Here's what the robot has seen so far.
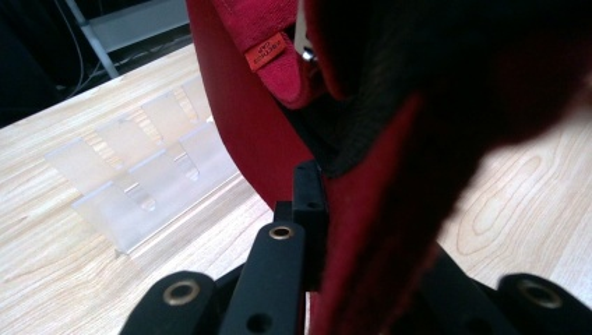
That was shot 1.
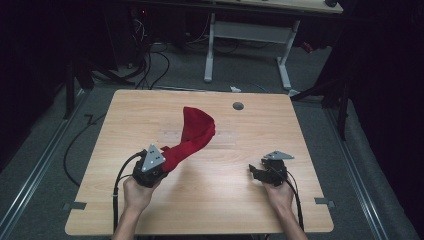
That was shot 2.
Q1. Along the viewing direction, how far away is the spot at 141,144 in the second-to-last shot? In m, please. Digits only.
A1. 0.26

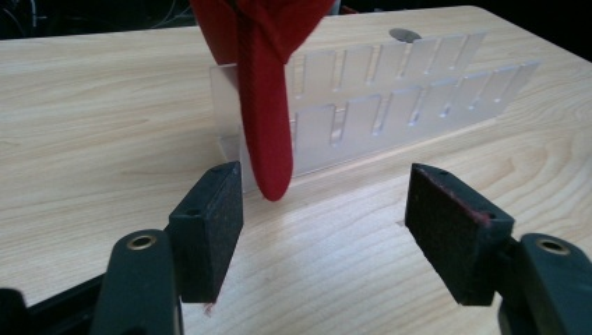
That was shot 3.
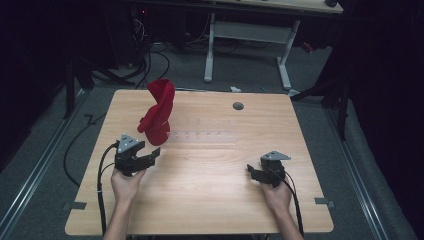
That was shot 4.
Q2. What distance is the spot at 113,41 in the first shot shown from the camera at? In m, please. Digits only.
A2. 1.45

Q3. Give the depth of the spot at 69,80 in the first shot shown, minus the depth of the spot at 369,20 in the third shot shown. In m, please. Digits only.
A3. 1.11

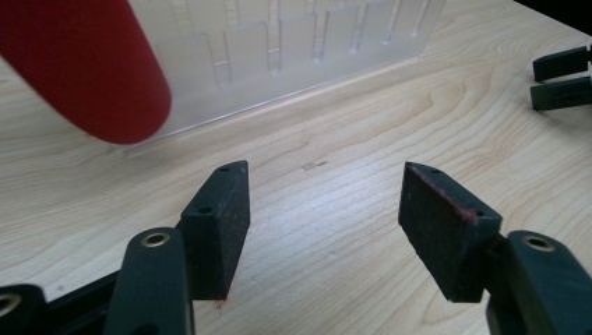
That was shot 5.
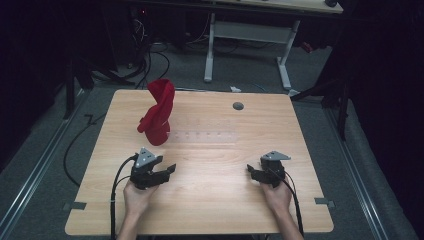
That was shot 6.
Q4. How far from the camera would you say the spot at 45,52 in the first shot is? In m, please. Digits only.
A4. 1.46

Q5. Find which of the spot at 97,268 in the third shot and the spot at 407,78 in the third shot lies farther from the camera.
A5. spot at 407,78 in the third shot

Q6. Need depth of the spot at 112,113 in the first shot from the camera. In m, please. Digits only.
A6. 0.36

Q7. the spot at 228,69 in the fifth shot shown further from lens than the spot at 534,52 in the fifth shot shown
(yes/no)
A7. no

